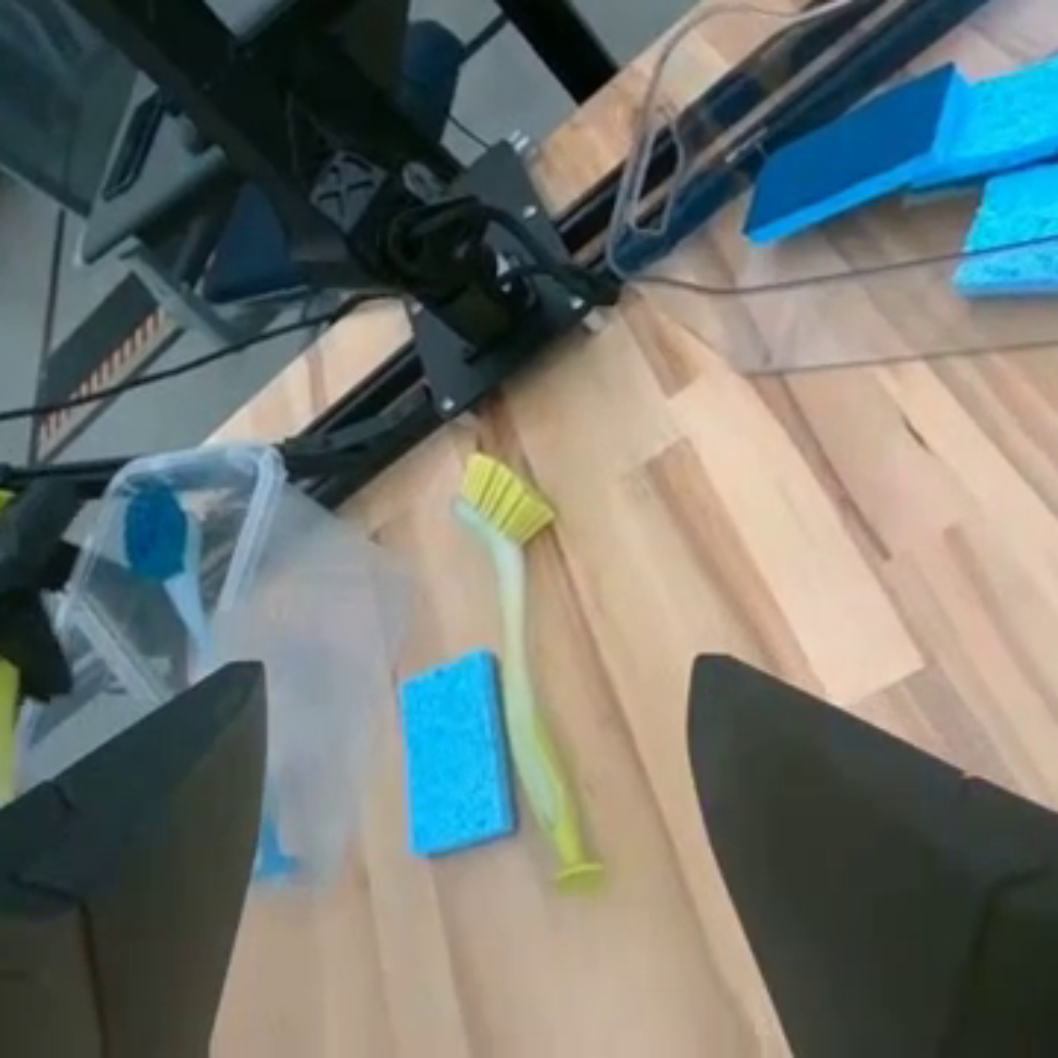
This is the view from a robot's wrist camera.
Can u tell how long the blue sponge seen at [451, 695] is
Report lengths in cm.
The longest visible dimension of the blue sponge seen at [451, 695] is 10.4 cm.
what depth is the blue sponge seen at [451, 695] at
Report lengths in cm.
The blue sponge seen at [451, 695] is at a depth of 54.6 cm.
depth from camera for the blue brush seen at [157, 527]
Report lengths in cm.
The z-distance from the camera to the blue brush seen at [157, 527] is 62.3 cm.
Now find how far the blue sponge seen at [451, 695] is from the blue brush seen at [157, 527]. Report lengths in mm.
Going straight from the blue brush seen at [157, 527] to the blue sponge seen at [451, 695] covers 224 mm.
